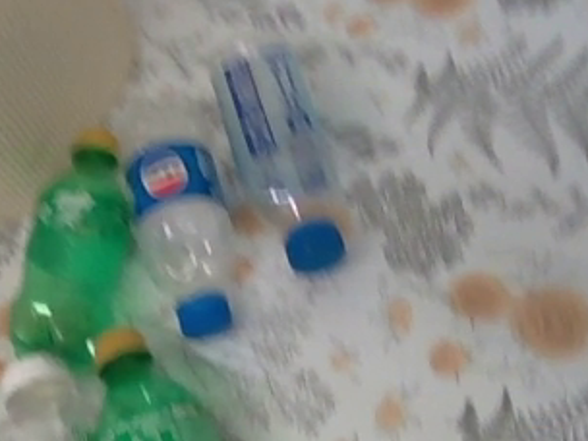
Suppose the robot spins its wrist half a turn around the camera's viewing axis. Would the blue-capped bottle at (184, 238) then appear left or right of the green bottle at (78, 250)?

left

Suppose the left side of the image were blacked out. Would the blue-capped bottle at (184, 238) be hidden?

yes

